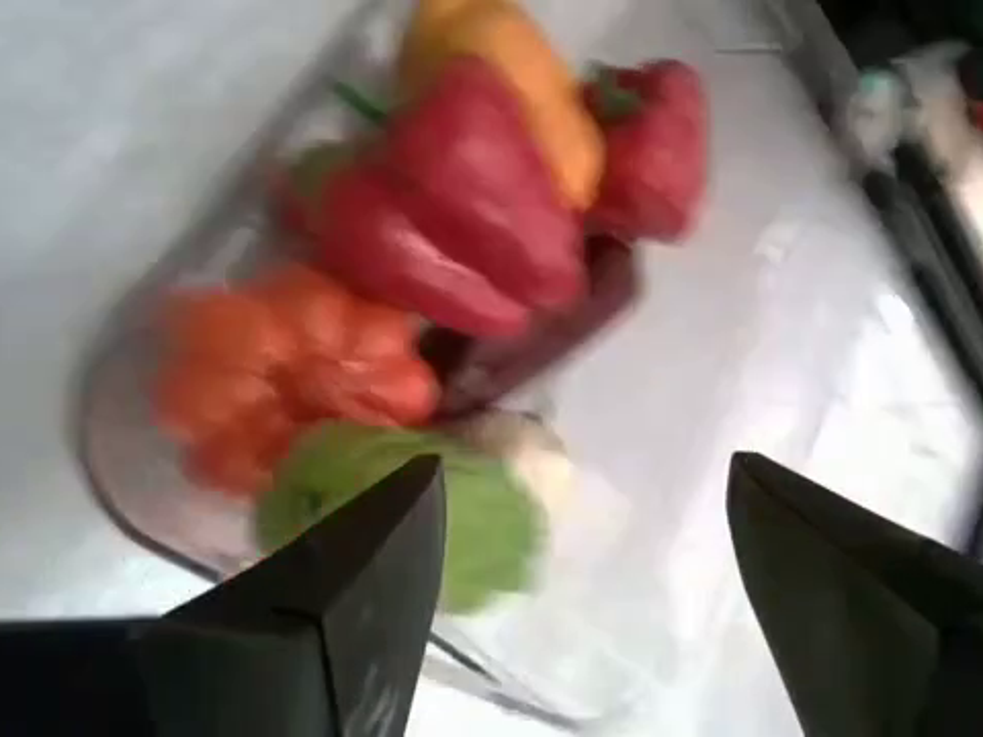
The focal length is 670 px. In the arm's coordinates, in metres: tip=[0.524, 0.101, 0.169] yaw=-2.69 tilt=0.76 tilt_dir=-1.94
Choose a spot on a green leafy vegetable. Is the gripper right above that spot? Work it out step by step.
Green leafy vegetable: at (343, 459)
Spot straight below the gripper: (291, 470)
Error right in the picture ~ -0.012 m, after correcting for the viewing angle (in raw pixels, the point is right of the landing spot)
Error up in the picture ~ 0.005 m
Picture right, in the arm's axes = (cos(yaw), sin(yaw)) = (cos(-2.69), sin(-2.69)) = (-0.900, -0.436)
Picture up, in the arm's axes = (-sin(yaw), cos(yaw)) = (0.436, -0.900)
Move = error right * picture right + error up * picture up = -0.012 * (-0.900, -0.436) + 0.005 * (0.436, -0.900) = (0.013, 0.001) m
Target = tip + move = (0.524, 0.101) + (0.013, 0.001) = (0.537, 0.102) m
Distance to move = sqrt(0.013**2 + 0.001**2) = 0.013 m
Lined up (within 0.02 m)? 0.013 < 0.02, so yes
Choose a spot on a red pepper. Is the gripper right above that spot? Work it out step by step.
Red pepper: at (648, 99)
Spot straight below the gripper: (291, 470)
Error right in the picture ~ 0.123 m
Error up in the picture ~ 0.158 m
Picture right, in the arm's axes = (cos(yaw), sin(yaw)) = (cos(-2.69), sin(-2.69)) = (-0.900, -0.436)
Picture up, in the arm's axes = (-sin(yaw), cos(yaw)) = (0.436, -0.900)
Move = error right * picture right + error up * picture up = 0.123 * (-0.900, -0.436) + 0.158 * (0.436, -0.900) = (-0.042, -0.196) m
Target = tip + move = (0.524, 0.101) + (-0.042, -0.196) = (0.482, -0.095) m
Distance to move = sqrt((-0.042)**2 + (-0.196)**2) = 0.200 m
Lined up (within 0.02 m)? 0.200 >= 0.02, so no
